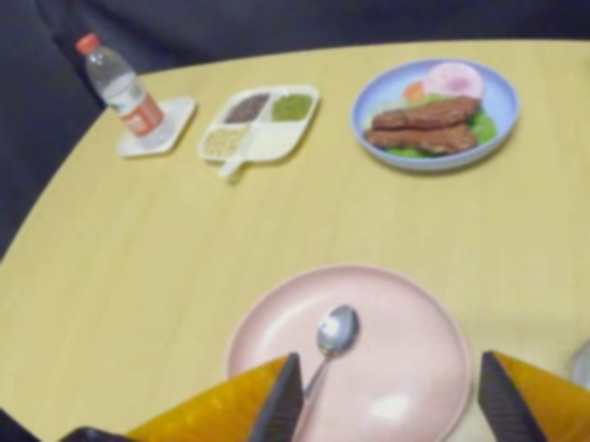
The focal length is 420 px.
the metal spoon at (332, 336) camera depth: 35 cm.
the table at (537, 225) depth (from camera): 35 cm.
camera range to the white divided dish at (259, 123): 56 cm.
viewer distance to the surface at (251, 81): 68 cm.
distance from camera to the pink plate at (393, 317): 35 cm.
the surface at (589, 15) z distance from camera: 52 cm.
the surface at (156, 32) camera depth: 85 cm.
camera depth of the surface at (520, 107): 45 cm.
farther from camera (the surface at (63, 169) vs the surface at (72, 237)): The surface at (63, 169).
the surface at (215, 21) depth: 79 cm.
